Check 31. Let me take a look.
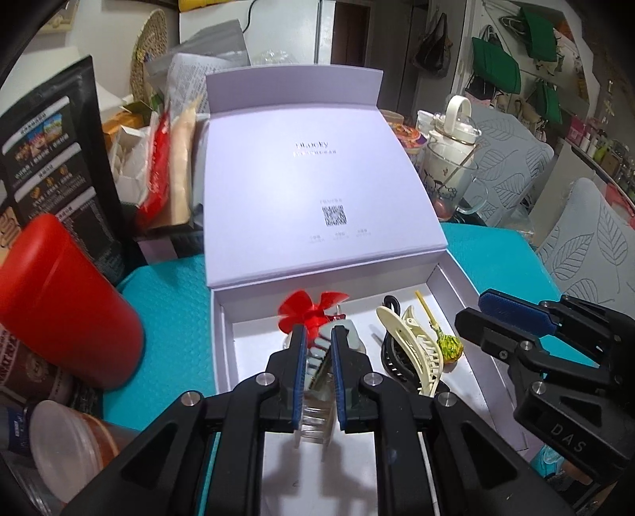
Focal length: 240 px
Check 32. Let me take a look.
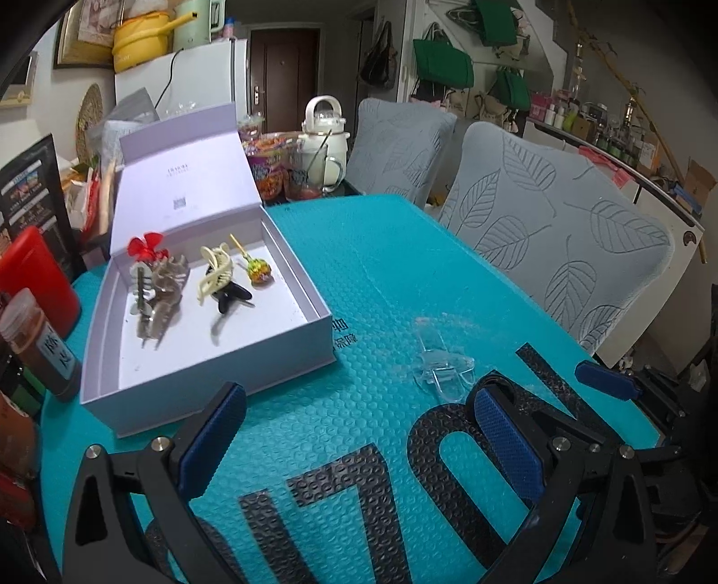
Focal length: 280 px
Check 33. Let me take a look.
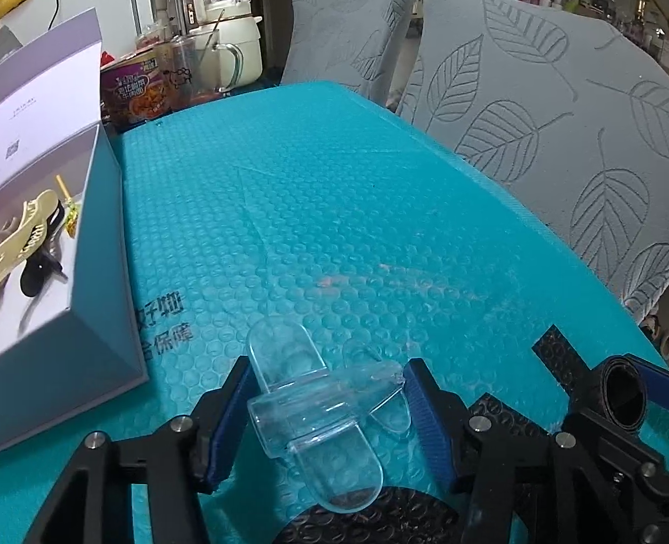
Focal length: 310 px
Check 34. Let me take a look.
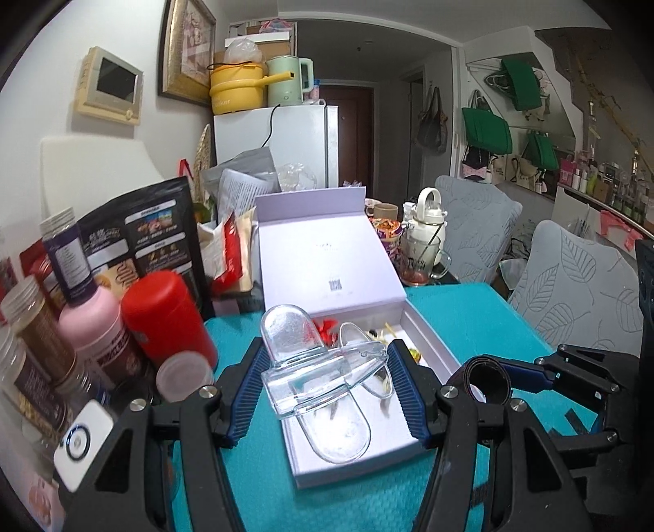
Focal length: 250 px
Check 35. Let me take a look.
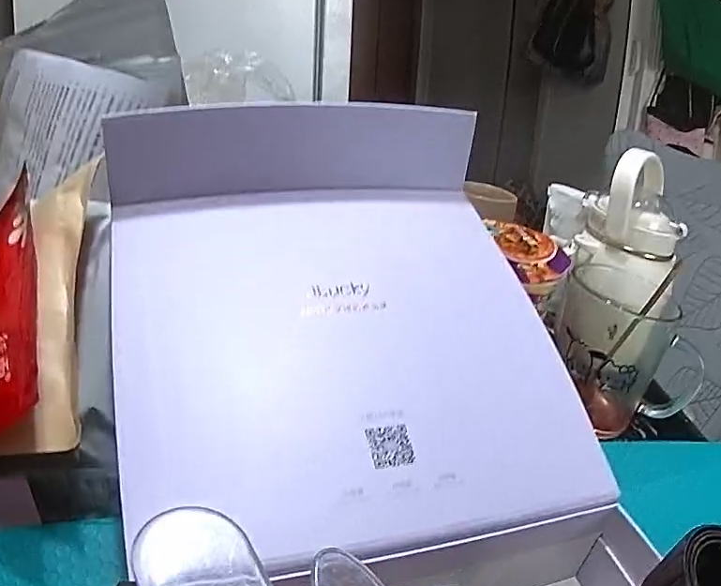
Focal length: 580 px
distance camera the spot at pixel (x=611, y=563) Around 24.0 centimeters.
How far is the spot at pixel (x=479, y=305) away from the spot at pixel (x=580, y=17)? Approximately 202.5 centimeters.
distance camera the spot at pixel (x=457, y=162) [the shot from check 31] The camera is 31.7 centimeters from the spot at pixel (x=457, y=162).
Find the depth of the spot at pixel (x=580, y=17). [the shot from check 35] Looks like 185.5 centimeters.
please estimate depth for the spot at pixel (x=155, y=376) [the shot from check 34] About 29.7 centimeters.
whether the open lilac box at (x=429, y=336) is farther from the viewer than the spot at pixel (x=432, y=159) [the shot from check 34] No.
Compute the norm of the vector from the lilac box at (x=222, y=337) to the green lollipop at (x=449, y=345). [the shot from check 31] About 19.1 centimeters, straight-line.
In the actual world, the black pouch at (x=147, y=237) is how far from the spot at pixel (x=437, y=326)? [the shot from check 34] Just about 49.6 centimeters.
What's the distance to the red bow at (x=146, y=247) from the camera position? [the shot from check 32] 23.5 centimeters or so.
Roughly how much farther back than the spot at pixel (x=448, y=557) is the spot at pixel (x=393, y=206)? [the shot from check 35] The spot at pixel (x=393, y=206) is 13.6 centimeters farther back.
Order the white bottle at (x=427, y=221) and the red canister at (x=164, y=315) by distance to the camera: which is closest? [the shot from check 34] The nearer one is the red canister.
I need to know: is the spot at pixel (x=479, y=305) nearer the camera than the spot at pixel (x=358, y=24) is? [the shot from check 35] Yes.
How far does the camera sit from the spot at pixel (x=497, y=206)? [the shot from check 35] Depth: 70.4 centimeters.
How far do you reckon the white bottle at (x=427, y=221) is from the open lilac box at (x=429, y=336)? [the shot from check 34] Close to 32.1 centimeters.
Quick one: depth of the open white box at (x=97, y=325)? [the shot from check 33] Close to 9.1 centimeters.
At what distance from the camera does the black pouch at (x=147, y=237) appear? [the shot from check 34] 30.3 centimeters from the camera.
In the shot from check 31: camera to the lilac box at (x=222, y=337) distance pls Around 17.0 centimeters.
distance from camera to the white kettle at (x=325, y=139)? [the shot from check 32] Around 44.1 centimeters.
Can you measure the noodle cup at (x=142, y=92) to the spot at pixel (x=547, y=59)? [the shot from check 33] About 50.5 centimeters.
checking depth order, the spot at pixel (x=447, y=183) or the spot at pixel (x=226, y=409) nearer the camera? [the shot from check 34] The closer one is the spot at pixel (x=226, y=409).
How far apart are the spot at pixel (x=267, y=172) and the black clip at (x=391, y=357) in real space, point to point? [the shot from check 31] It comes to 19.9 centimeters.
